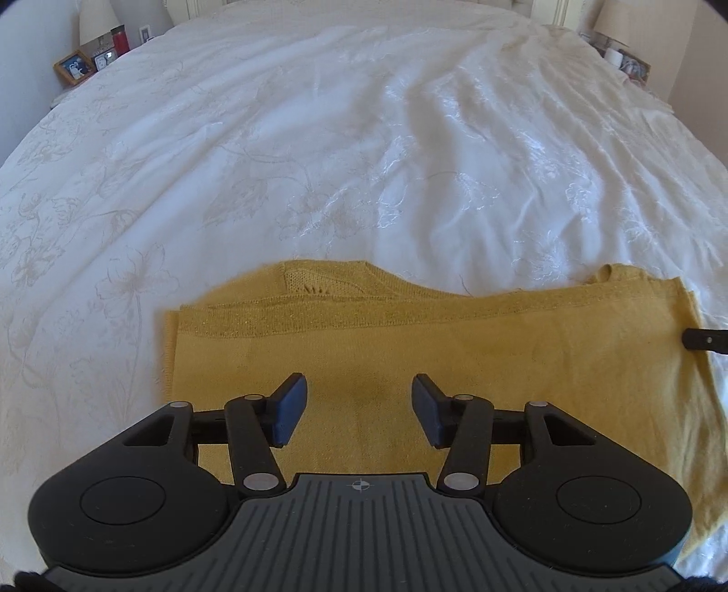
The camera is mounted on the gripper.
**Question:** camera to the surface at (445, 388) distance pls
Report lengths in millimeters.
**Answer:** Its depth is about 171 millimeters.

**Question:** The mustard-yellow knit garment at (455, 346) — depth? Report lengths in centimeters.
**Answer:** Around 18.5 centimeters.

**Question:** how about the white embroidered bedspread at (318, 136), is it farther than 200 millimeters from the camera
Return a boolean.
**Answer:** True

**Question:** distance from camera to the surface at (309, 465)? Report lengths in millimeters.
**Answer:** Its depth is about 151 millimeters.

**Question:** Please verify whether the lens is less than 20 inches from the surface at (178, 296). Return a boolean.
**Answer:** True

